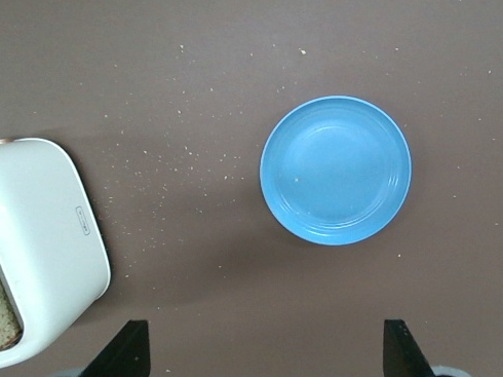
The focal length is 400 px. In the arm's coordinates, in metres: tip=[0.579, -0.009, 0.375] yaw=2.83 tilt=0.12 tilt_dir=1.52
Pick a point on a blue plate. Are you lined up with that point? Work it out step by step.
Blue plate: pixel (336, 168)
Spot straight below the gripper: (276, 169)
Gap right in the picture ≈ 0.080 m
Gap up in the picture ≈ -0.004 m
Picture right, in the arm's axes = (cos(yaw), sin(yaw)) = (cos(2.83), sin(2.83)) = (-0.952, 0.307)
Picture up, in the arm's axes = (-sin(yaw), cos(yaw)) = (-0.307, -0.952)
Move = gap right · picture right + gap up · picture up = 0.080 · (-0.952, 0.307) + (-0.004) · (-0.307, -0.952) = (-0.075, 0.028) m
New position = tip + move = (0.579, -0.009) + (-0.075, 0.028) = (0.504, 0.019) m
Distance to move = √((-0.075)² + 0.028²) = 0.080 m
Lined up (within 0.02 m)? 0.080 ≥ 0.02, so no
